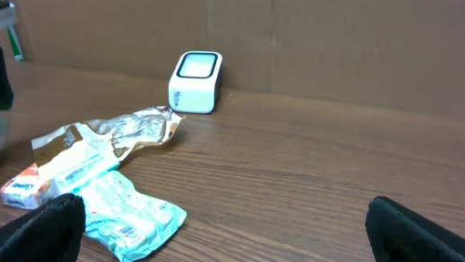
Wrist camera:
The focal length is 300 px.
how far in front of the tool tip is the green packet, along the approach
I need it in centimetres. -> 14.7 centimeters
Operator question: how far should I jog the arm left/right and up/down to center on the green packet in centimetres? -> left 9.5 centimeters and down 16.1 centimeters
